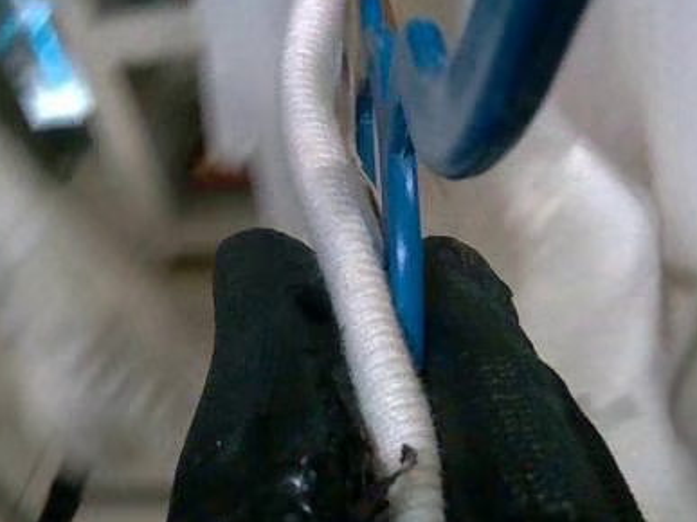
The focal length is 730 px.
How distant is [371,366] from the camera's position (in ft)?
0.218

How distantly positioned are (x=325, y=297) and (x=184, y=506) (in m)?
0.025

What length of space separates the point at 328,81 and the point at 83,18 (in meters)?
1.003

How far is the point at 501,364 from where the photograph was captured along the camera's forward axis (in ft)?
0.222

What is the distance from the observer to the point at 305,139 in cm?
8.4

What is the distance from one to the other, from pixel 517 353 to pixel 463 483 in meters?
0.014

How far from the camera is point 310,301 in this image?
7.4 cm

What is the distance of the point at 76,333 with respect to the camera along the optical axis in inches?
16.81

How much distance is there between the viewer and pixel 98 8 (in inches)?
38.83

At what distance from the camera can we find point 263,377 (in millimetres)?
64

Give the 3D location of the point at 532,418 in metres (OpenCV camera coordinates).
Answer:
(0.015, 0.013, 0.063)

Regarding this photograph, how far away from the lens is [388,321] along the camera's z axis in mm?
70

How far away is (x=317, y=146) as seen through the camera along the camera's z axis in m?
0.083

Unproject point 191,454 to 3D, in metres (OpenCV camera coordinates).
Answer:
(-0.013, 0.016, 0.061)

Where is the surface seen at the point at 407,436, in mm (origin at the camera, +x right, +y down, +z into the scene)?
(5, 15, 63)
